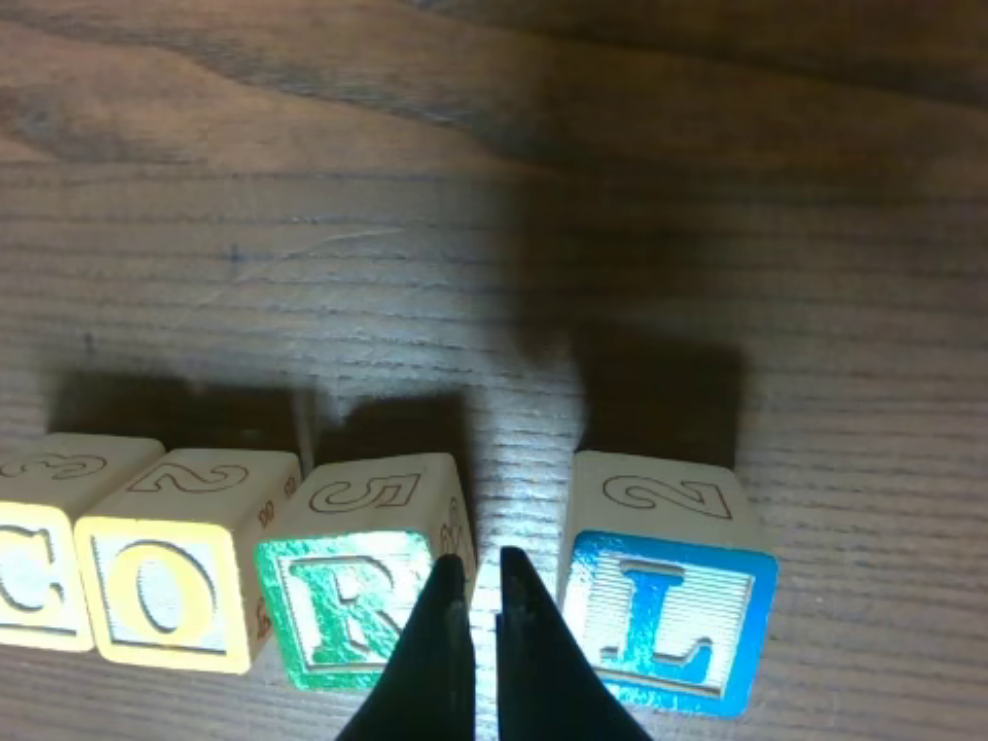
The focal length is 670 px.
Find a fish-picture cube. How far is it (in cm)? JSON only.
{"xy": [669, 565], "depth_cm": 9.9}
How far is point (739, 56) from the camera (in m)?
0.106
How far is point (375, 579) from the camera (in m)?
0.106
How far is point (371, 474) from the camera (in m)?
0.126
